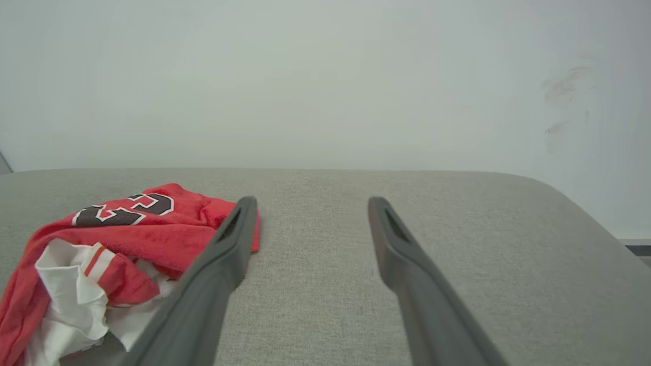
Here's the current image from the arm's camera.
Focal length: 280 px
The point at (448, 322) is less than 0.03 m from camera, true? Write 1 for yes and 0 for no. 0
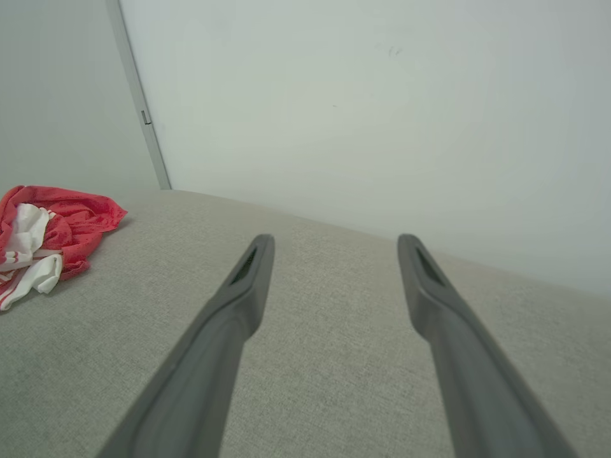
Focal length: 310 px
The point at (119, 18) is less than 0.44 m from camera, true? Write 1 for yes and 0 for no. 0
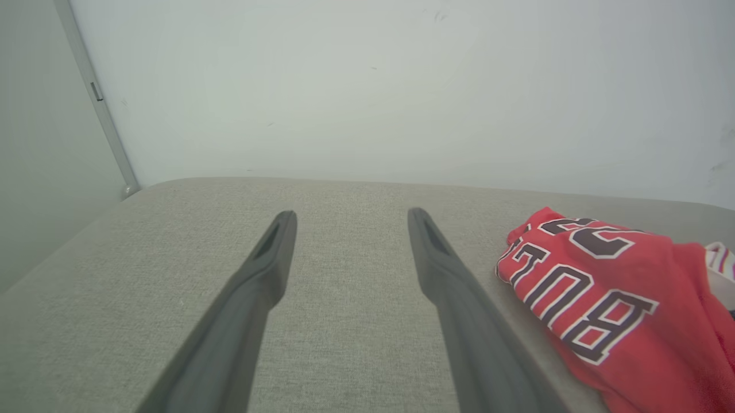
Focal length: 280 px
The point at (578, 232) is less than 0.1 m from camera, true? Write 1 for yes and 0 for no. 0
